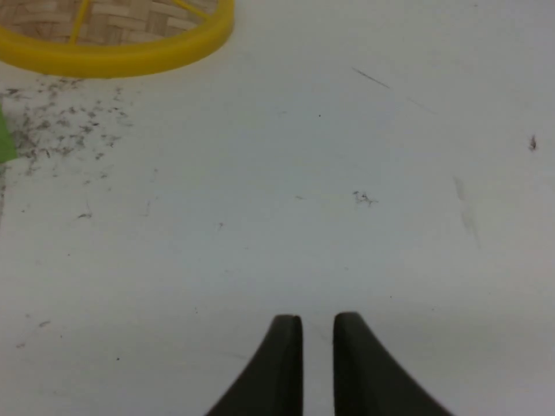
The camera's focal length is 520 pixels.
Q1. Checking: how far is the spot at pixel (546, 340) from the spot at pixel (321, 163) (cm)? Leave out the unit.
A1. 16.2

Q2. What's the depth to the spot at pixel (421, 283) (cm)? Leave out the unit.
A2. 26.9

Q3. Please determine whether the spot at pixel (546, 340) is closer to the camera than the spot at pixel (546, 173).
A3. Yep.

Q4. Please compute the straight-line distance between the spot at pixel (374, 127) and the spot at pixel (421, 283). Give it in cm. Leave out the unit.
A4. 13.9

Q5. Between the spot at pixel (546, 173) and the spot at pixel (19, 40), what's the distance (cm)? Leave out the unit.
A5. 37.8

